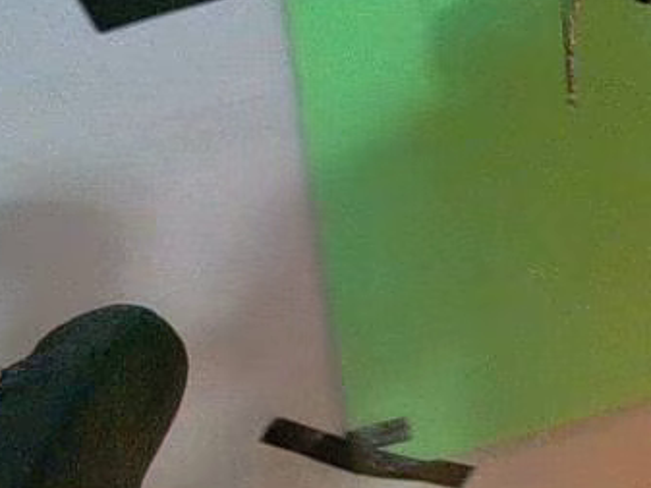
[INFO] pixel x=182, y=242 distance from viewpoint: 12.1 inches
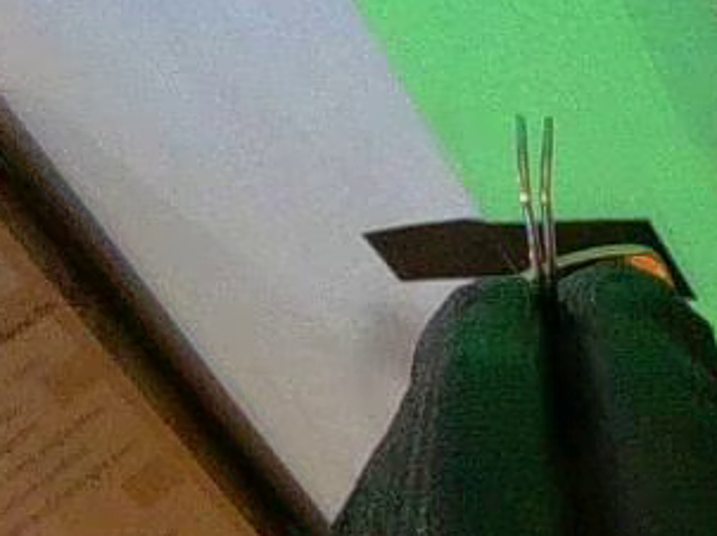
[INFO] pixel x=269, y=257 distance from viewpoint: 14.0 inches
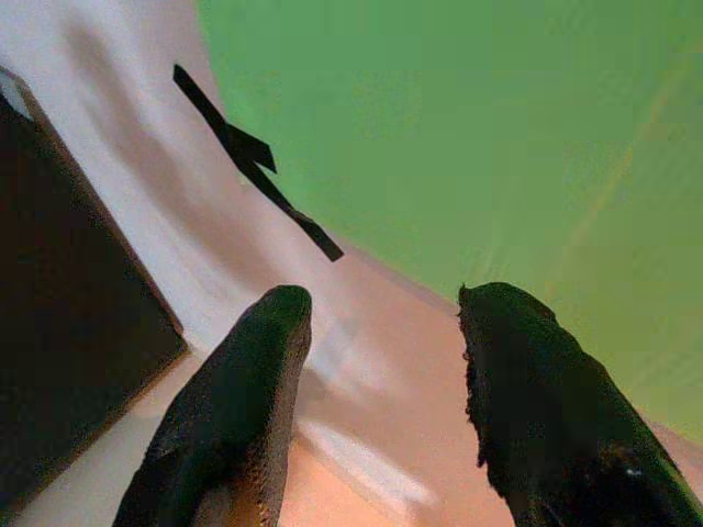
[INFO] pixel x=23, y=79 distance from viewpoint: 14.7 inches
